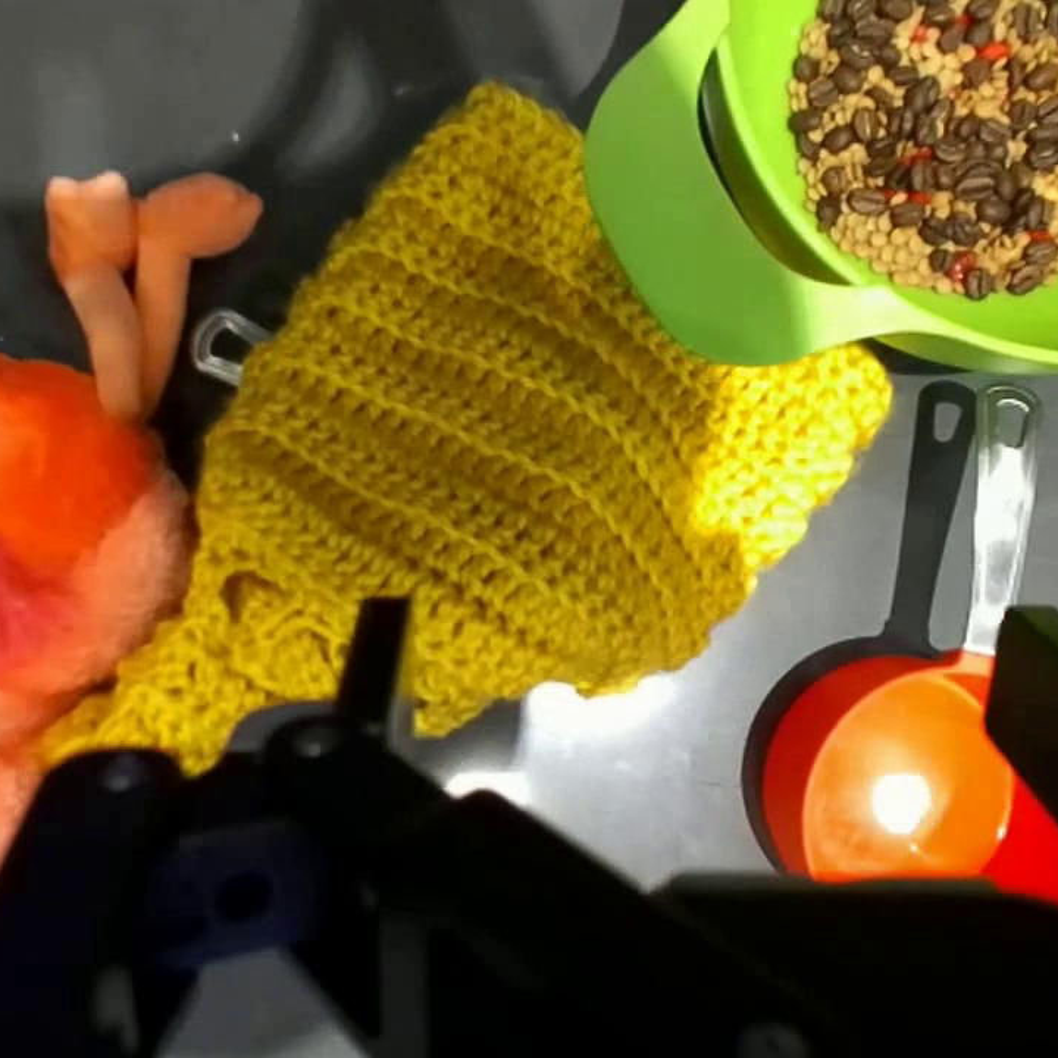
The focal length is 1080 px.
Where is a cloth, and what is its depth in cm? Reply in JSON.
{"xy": [485, 457], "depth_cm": 28.4}
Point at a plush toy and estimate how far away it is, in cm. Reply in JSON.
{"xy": [28, 531], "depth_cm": 28.1}
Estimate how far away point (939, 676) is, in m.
0.34
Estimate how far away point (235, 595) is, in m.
0.29
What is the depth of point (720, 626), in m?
0.35
